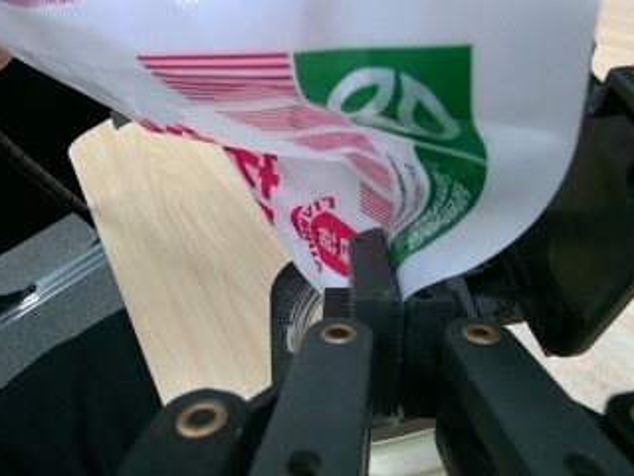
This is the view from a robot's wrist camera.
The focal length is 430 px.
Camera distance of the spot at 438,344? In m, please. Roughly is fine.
Around 0.08 meters.
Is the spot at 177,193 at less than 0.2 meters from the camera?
No.
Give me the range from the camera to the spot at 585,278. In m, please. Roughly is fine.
Around 0.09 meters.
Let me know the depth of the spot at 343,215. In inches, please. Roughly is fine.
Around 5 inches.
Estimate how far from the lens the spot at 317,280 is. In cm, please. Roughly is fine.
Around 16 centimeters.
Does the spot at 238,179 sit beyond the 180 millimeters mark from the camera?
Yes.
